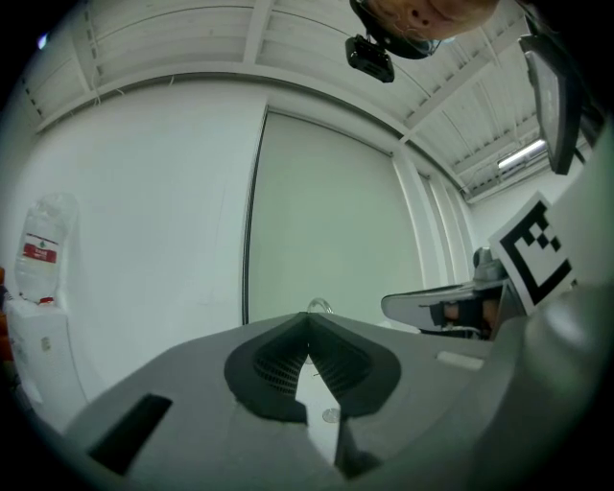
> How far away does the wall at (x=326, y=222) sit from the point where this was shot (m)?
about 0.885m
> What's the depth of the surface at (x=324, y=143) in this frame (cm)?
about 109.4cm
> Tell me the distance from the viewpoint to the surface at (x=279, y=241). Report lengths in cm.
about 74.7cm
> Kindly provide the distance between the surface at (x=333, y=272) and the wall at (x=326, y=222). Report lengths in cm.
about 31.2cm
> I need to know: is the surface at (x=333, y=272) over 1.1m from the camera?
no
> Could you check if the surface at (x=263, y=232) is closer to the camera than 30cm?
no
